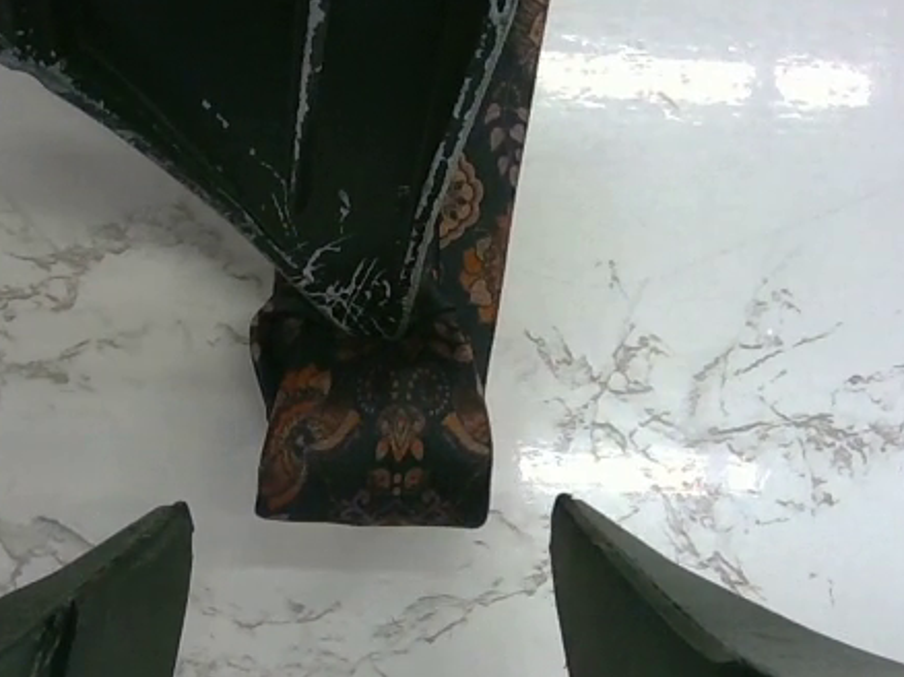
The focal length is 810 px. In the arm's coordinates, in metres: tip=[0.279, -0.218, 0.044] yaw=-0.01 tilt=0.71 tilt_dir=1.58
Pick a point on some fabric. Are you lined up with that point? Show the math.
Fabric: pixel (380, 442)
Spot straight below the gripper: (368, 518)
Gap right in the image ≈ 0.002 m
Gap up in the image ≈ 0.015 m
Image right, in the arm's axes = (cos(yaw), sin(yaw)) = (cos(-0.01), sin(-0.01)) = (1.000, -0.010)
Image up, in the arm's axes = (-sin(yaw), cos(yaw)) = (0.010, 1.000)
Move = gap right · image right + gap up · image up = 0.002 · (1.000, -0.010) + 0.015 · (0.010, 1.000) = (0.002, 0.015) m
Goal = tip + move = (0.279, -0.218) + (0.002, 0.015) = (0.281, -0.203) m
Length of the move = √(0.002² + 0.015²) = 0.015 m
Lined up (within 0.02 m)? 0.015 < 0.02, so yes
